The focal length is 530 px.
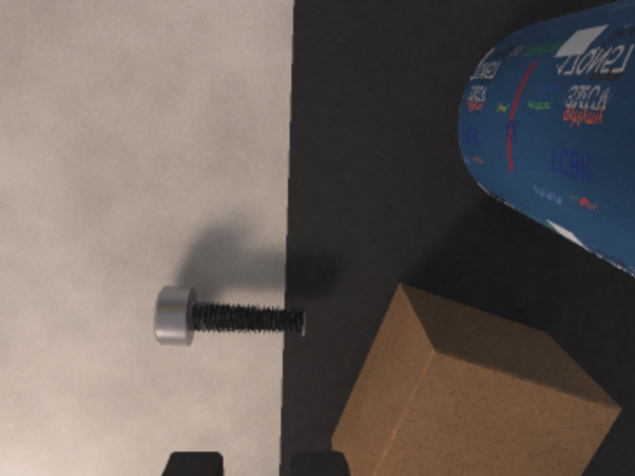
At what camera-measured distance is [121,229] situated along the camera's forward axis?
0.20 meters

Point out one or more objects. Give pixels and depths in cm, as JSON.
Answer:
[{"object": "box", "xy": [466, 435], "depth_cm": 16.7}, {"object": "bolt", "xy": [191, 316], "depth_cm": 19.7}]

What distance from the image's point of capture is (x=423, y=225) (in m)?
0.21

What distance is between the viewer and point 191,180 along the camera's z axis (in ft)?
0.66

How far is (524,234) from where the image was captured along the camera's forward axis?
0.691 ft

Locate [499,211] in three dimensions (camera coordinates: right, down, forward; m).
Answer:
(0.072, -0.010, 0.208)

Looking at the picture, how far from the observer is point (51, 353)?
0.22 m

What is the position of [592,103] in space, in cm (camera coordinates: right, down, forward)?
(5.5, -2.7, 10.6)

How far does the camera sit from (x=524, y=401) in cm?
16.4

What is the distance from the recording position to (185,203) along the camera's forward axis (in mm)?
203

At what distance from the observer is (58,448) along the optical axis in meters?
0.23
